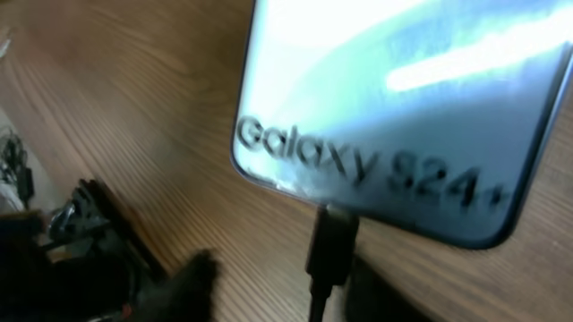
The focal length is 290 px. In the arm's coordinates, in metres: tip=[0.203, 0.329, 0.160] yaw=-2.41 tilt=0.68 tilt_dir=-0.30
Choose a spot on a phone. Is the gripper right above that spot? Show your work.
Phone: pixel (403, 90)
Going straight down, the gripper lands at: (360, 226)
Error right in the image ≈ 0.039 m
Error up in the image ≈ 0.047 m
Image right, in the arm's axes = (cos(yaw), sin(yaw)) = (cos(-2.41), sin(-2.41)) = (-0.744, -0.668)
Image up, in the arm's axes = (-sin(yaw), cos(yaw)) = (0.668, -0.744)
Move = error right * image right + error up * image up = 0.039 * (-0.744, -0.668) + 0.047 * (0.668, -0.744) = (0.002, -0.061) m
Target = tip + move = (0.203, 0.329) + (0.002, -0.061) = (0.205, 0.268) m
Length of the move = sqrt(0.002^2 + (-0.061)^2) = 0.061 m
Lined up (within 0.02 m)? 0.061 >= 0.02, so no
